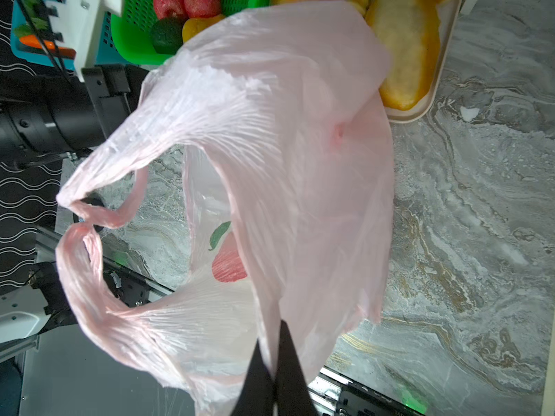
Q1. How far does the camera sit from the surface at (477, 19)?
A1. 12 inches

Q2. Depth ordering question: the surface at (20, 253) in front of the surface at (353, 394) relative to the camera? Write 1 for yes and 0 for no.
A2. 0

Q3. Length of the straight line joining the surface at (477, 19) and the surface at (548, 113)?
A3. 6 inches

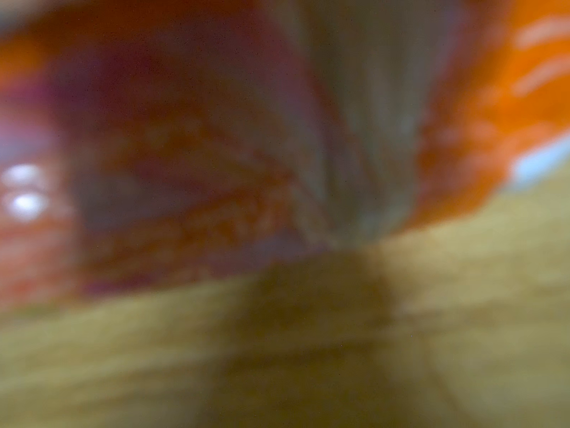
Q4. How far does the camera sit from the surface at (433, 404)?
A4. 1 inch

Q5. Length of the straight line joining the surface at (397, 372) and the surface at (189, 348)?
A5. 1 inch

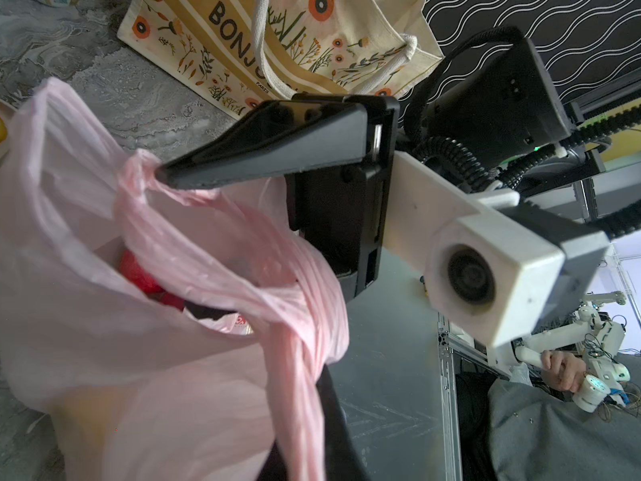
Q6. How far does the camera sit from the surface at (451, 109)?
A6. 6 inches

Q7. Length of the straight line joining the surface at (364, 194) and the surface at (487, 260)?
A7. 2 inches

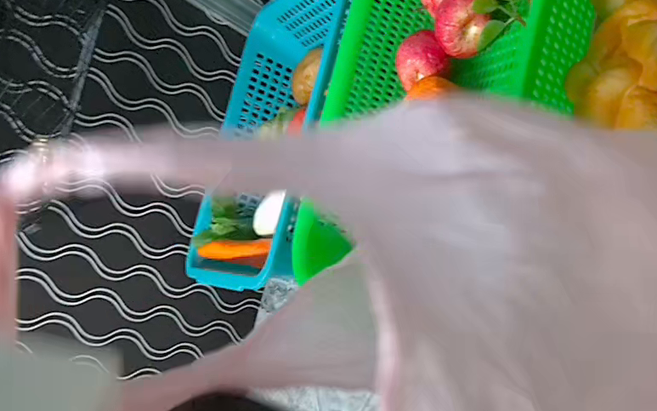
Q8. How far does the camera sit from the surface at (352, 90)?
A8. 23 inches

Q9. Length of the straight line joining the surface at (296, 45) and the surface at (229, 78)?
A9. 5 inches

